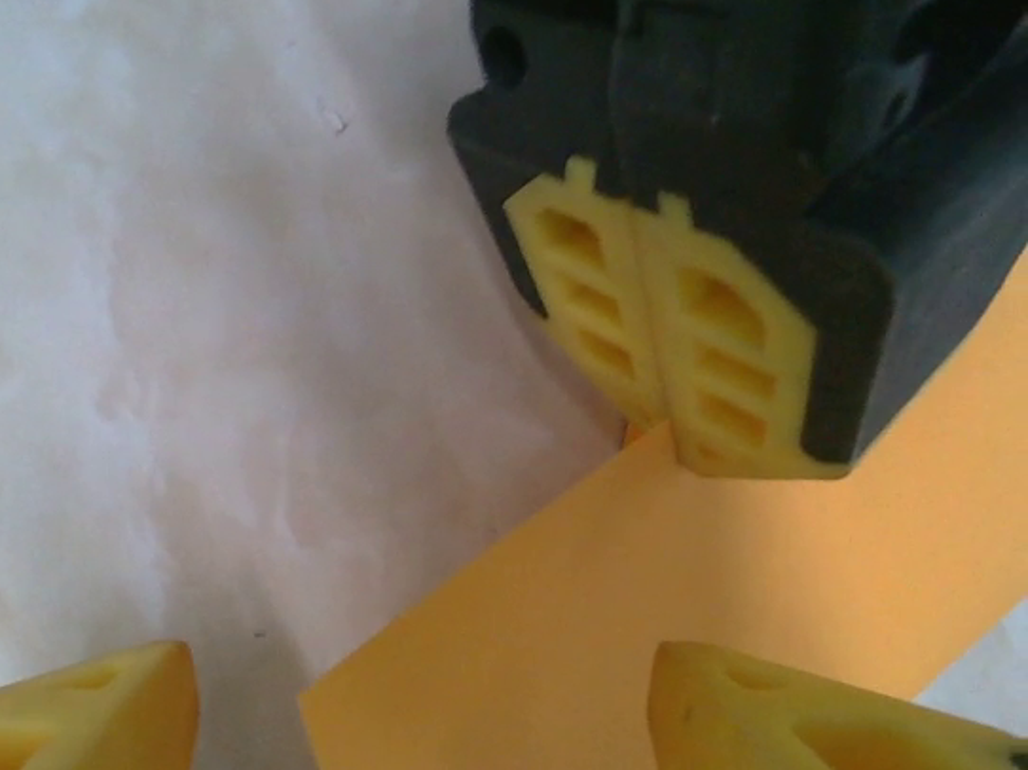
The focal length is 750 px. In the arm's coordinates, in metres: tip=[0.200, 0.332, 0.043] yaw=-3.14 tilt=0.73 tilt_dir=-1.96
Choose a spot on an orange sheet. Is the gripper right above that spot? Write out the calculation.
Orange sheet: pixel (482, 723)
Where the gripper would land: (362, 651)
Gap right in the picture ≈ 0.021 m
Gap up in the picture ≈ -0.013 m
Picture right, in the arm's axes = (cos(yaw), sin(yaw)) = (cos(-3.14), sin(-3.14)) = (-1.000, -0.002)
Picture up, in the arm's axes = (-sin(yaw), cos(yaw)) = (0.002, -1.000)
Move = gap right * picture right + gap up * picture up = 0.021 * (-1.000, -0.002) + (-0.013) * (0.002, -1.000) = (-0.021, 0.013) m
New position = tip + move = (0.200, 0.332) + (-0.021, 0.013) = (0.179, 0.345) m
Length of the move = sqrt((-0.021)^2 + 0.013^2) = 0.025 m
Lined up (within 0.02 m)? 0.025 >= 0.02, so no
